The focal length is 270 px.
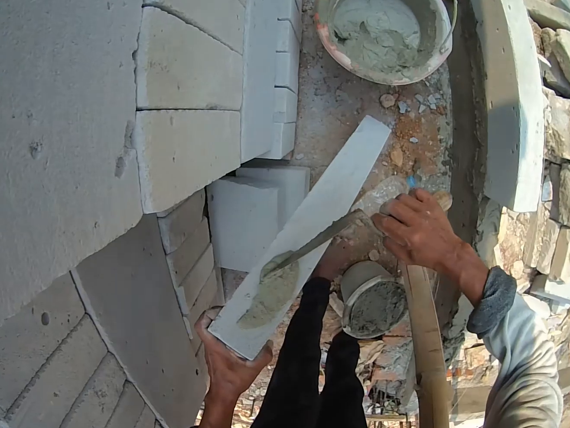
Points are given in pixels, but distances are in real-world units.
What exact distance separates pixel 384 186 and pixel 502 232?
53.4 centimetres

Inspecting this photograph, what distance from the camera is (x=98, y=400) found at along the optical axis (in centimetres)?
22.1

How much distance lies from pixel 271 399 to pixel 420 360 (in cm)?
35.1

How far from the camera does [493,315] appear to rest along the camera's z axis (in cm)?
24.2

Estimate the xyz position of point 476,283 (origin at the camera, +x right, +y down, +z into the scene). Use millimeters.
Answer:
(258, 87, 280)

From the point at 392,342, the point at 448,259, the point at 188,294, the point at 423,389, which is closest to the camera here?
the point at 448,259

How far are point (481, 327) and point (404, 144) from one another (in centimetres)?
59.2

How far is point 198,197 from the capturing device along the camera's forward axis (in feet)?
1.842

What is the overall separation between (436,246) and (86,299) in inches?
17.66

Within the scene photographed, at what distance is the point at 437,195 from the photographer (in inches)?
13.53

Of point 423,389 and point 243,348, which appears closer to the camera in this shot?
point 243,348

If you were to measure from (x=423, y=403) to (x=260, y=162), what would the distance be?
2.385 ft

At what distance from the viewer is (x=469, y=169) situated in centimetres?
57.7

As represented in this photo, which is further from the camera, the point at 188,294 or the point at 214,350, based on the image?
the point at 188,294

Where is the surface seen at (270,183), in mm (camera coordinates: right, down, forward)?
(-37, -79, 680)

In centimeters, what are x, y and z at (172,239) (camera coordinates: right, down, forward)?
(-20.2, 4.5, 45.1)

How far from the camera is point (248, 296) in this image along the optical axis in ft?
1.149

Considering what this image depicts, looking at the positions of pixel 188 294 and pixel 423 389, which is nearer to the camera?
pixel 423 389

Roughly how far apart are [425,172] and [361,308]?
0.472m

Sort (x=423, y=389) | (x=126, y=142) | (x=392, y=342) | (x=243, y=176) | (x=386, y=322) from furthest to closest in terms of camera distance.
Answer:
(x=392, y=342) > (x=386, y=322) > (x=243, y=176) > (x=423, y=389) > (x=126, y=142)

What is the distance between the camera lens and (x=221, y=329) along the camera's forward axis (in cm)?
32.2

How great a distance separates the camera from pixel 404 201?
33.1 cm

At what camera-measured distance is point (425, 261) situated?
31.9 centimetres
